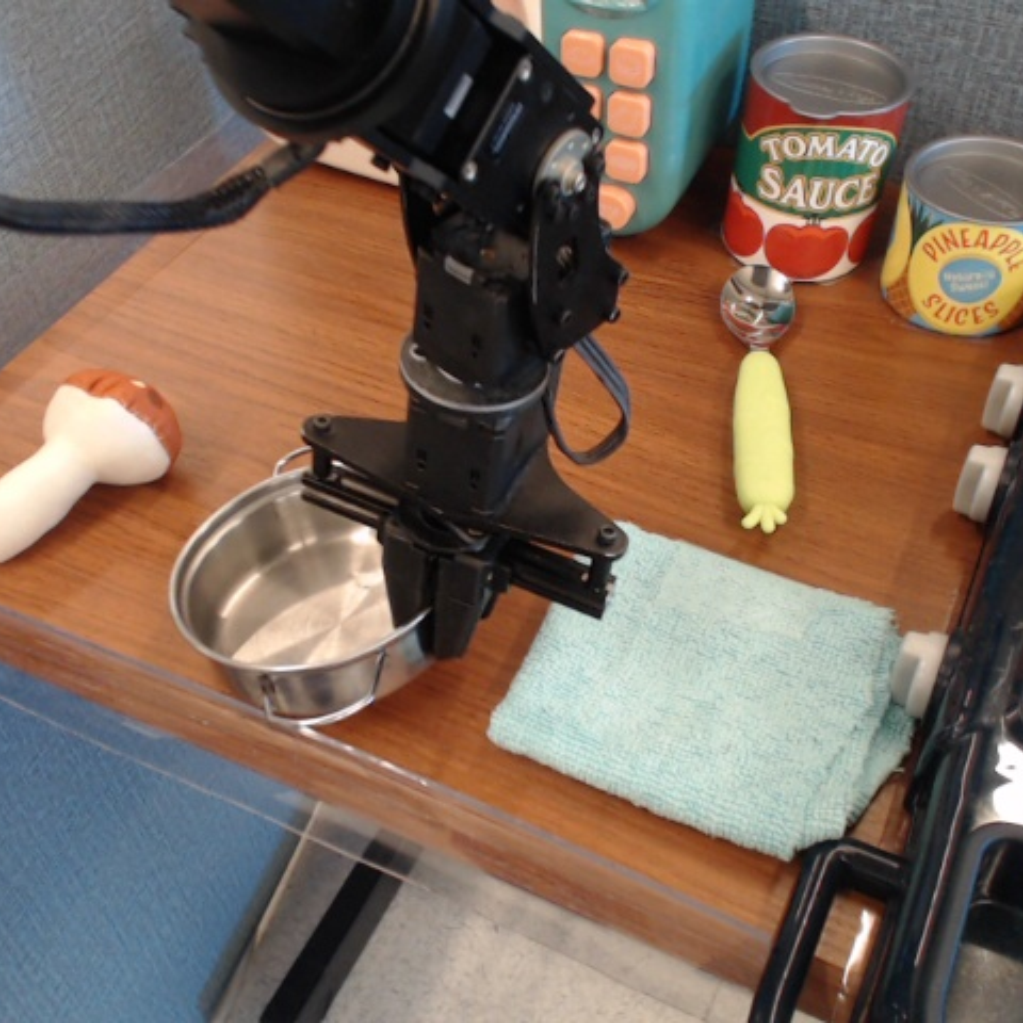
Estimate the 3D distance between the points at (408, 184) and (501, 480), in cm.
8.8
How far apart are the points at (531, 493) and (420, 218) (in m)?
0.090
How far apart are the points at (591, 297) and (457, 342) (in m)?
0.036
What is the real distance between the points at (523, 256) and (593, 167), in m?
0.033
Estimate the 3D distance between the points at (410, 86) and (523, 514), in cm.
16.8
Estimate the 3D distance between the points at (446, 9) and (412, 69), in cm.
1.1
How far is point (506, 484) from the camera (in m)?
0.366
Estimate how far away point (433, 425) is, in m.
0.348
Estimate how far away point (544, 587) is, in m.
0.380
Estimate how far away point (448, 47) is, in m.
0.217
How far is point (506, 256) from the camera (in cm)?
31.7
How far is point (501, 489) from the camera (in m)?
0.363
